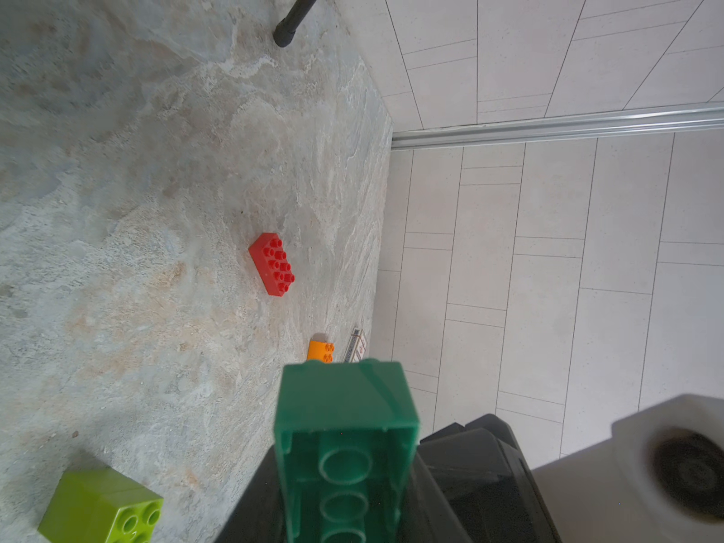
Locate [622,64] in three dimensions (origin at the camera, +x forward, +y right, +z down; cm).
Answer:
(50.1, 39.8, -29.5)

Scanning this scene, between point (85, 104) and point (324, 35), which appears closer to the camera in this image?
point (85, 104)

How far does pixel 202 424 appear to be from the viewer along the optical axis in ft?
0.896

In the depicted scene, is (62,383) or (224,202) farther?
(224,202)

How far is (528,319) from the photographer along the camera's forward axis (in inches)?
26.81

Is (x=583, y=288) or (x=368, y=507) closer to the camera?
(x=368, y=507)

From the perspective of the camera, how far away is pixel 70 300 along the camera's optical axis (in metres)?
0.171

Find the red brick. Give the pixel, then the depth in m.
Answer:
[272, 264], 0.324 m

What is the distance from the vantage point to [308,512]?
7.3 cm

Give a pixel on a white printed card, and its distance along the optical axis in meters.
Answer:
(355, 345), 0.608 meters

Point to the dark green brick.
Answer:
[343, 413]

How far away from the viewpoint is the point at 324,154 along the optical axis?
1.430ft

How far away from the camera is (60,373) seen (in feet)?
0.555

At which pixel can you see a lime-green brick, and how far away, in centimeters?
(101, 507), 16.3 centimeters

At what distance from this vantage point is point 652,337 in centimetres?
60.6

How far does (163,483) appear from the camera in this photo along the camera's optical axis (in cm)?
23.9

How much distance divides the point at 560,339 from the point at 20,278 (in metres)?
0.797

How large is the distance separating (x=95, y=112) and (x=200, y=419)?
23.7 cm

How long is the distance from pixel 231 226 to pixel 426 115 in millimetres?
556

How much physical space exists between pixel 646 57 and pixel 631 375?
51.4cm

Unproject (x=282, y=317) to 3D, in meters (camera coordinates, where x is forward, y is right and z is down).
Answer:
(0.377, -0.102, 0.056)
